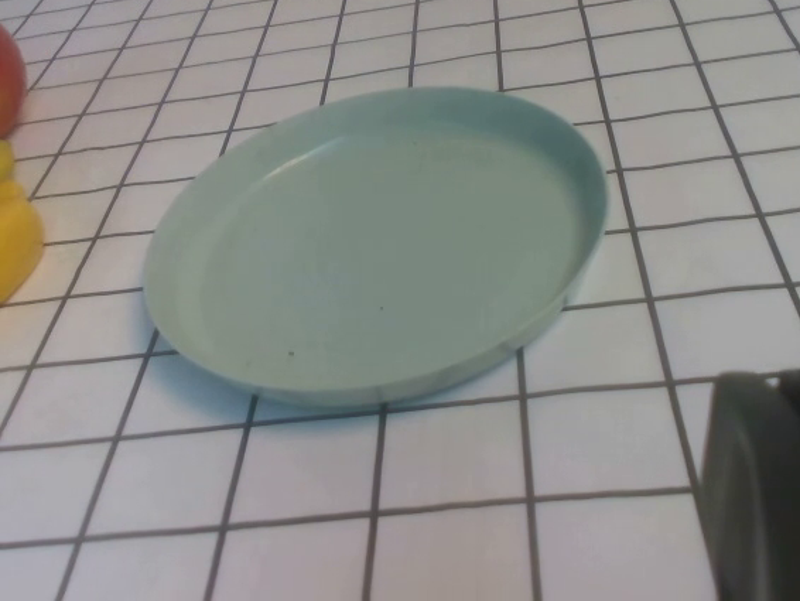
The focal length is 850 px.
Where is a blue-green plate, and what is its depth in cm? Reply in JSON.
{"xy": [387, 241], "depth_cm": 38.4}
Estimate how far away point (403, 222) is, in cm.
39.1
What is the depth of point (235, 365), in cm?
33.5
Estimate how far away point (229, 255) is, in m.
0.39
